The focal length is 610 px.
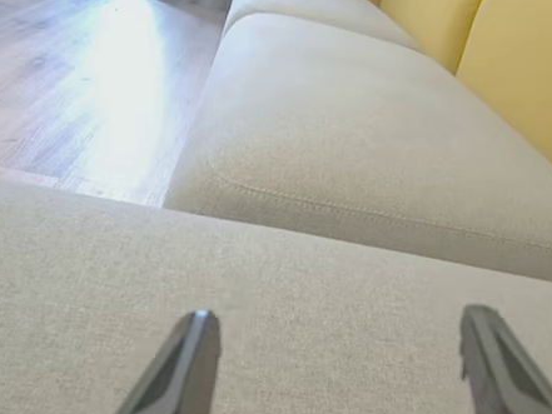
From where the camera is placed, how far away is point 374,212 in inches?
25.32

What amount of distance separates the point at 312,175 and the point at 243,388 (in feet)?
1.31

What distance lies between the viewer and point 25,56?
2028 millimetres

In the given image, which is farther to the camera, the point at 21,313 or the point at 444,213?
the point at 444,213

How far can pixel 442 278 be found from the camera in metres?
0.45

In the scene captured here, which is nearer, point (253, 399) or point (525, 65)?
point (253, 399)

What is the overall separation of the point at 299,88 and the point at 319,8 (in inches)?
43.19

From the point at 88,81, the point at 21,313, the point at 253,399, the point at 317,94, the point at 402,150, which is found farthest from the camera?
the point at 88,81

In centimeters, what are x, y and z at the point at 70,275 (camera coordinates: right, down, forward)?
(-11.5, 3.9, 35.4)

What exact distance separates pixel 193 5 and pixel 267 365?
359.4 cm

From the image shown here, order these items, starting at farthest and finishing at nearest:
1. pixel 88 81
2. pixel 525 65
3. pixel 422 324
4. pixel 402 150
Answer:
pixel 88 81 > pixel 525 65 > pixel 402 150 > pixel 422 324

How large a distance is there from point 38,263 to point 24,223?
5.7 cm

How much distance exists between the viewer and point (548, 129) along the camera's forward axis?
42.00 inches

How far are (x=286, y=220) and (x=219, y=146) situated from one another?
13.3 centimetres

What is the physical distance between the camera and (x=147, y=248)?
40.4 centimetres

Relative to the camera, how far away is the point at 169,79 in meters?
2.19

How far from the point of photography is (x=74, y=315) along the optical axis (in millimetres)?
319

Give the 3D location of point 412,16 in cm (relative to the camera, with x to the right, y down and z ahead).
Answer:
(48.0, -66.3, 218.3)

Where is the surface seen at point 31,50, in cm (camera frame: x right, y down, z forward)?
(-78.4, -50.1, 211.7)

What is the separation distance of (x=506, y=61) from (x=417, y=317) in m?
1.09

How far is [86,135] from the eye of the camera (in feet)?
5.12

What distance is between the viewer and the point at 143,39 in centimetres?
259.8

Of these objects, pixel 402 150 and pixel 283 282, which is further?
pixel 402 150
